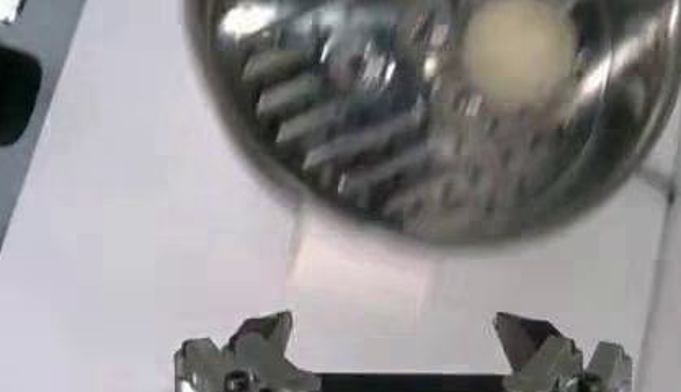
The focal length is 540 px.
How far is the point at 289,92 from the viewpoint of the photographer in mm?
356

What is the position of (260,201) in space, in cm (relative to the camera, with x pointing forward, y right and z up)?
(48.9, -7.2, -0.5)

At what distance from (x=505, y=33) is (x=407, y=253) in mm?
154

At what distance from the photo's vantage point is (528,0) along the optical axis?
1.098 feet

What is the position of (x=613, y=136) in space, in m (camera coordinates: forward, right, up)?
(0.314, 0.166, 0.036)

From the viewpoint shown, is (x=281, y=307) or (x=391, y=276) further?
(x=281, y=307)

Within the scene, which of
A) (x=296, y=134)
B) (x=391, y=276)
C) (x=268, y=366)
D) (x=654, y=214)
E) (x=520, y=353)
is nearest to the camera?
(x=268, y=366)

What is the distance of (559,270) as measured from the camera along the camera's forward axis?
512 mm

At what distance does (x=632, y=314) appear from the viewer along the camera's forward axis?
515 millimetres

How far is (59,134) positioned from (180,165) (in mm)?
106

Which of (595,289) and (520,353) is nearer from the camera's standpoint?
(520,353)

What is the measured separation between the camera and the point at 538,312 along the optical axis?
0.506 metres

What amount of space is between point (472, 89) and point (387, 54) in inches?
2.48

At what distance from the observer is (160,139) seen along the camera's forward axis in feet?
1.599

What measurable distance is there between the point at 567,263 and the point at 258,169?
35.8cm

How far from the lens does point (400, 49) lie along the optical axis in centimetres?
36.5

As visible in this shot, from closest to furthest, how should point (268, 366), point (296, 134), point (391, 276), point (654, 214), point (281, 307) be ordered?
point (268, 366)
point (391, 276)
point (296, 134)
point (281, 307)
point (654, 214)

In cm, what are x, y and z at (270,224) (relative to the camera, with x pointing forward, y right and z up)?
(48.8, -6.3, -2.6)

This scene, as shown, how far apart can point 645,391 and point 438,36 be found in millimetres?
401

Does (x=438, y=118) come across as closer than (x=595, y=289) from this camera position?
Yes

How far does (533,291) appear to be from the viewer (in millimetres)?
507

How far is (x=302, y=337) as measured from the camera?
0.482 metres

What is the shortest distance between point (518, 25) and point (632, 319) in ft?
1.138
